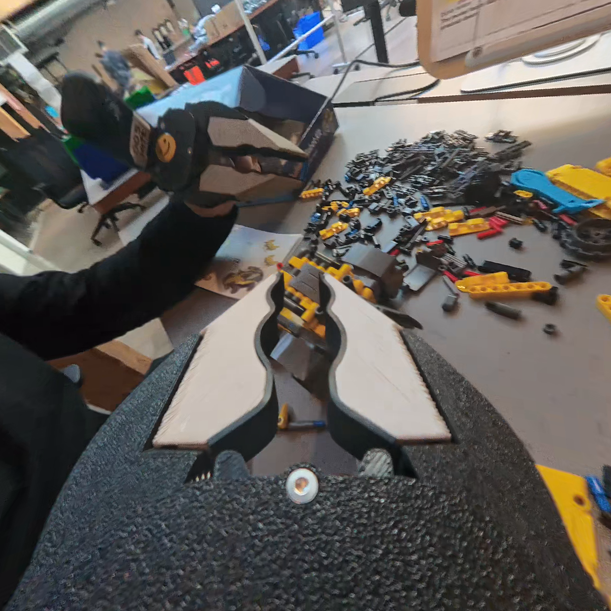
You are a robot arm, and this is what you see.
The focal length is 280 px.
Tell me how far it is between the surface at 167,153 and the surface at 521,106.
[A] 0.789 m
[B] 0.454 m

[B] 0.454 m

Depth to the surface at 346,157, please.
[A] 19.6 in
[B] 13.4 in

[A] 19.6 in

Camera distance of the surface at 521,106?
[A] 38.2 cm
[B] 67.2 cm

[A] 38.2 cm

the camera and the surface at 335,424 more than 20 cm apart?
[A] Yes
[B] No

[B] No

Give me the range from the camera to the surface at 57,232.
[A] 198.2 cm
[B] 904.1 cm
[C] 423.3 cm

[C] 423.3 cm

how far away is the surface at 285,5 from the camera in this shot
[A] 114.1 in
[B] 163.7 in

[A] 114.1 in

